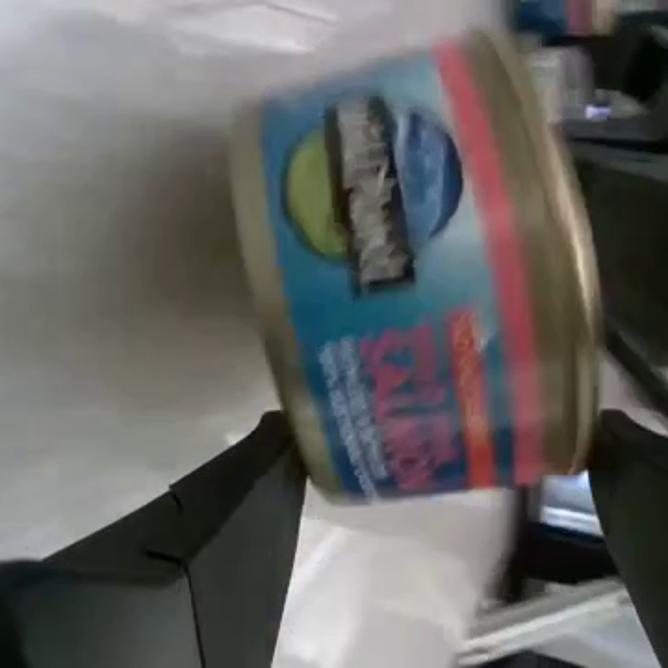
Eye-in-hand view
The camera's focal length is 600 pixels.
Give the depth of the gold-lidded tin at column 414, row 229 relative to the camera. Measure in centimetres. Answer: 8.0 centimeters
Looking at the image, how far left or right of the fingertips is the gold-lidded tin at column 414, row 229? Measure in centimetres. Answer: 0.7 centimeters left
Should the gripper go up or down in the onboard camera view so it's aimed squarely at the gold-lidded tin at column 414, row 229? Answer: up
